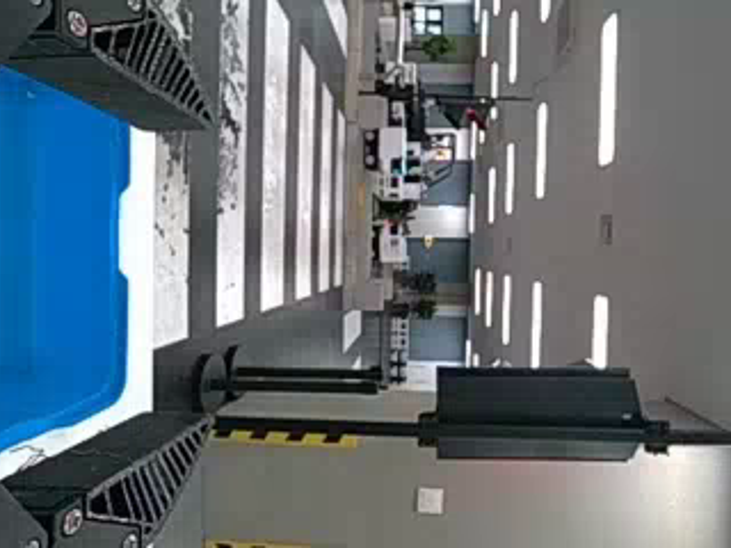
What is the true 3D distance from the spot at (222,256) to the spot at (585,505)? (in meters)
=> roughly 2.27m
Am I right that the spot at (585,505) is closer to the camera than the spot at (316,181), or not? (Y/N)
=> Y
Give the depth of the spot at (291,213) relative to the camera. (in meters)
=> roughly 4.11m
